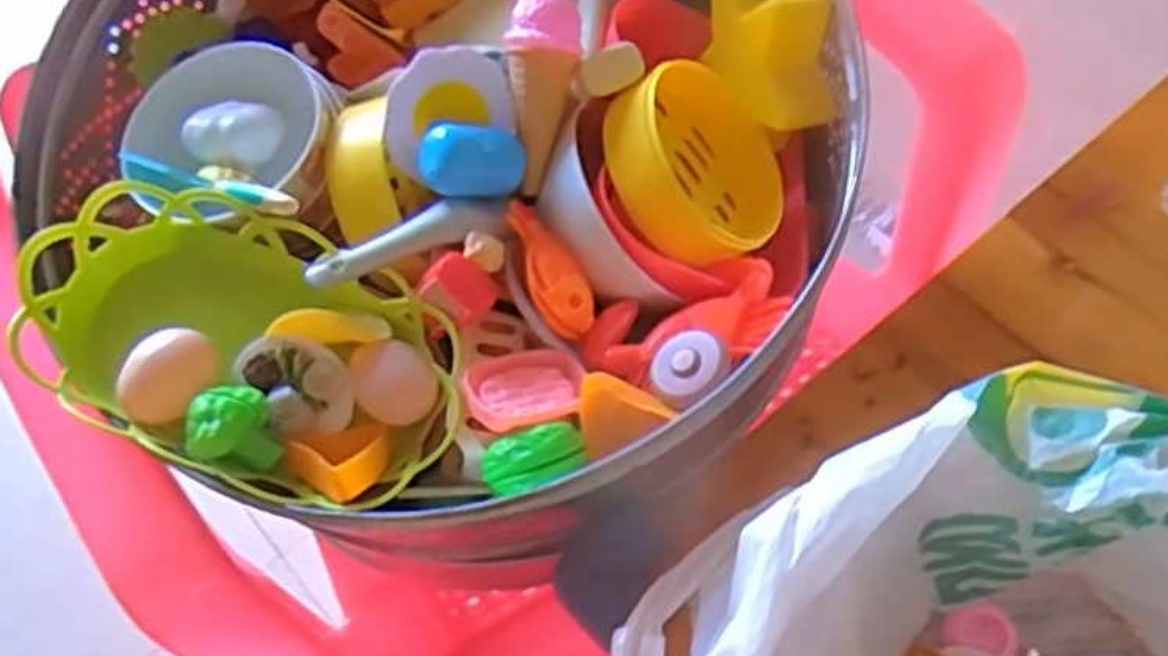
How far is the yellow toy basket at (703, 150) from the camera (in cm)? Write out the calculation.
Edges: (632, 87), (757, 250)
Physical size ~ 10.4 cm
Size in the image = sqrt((757 - 632)**2 + (250 - 87)**2) = 205 px
Focal length ~ 1010 px
Depth = focal length * physical size / size in the image = 1010 * 10.4 / 205 = 51.2 cm
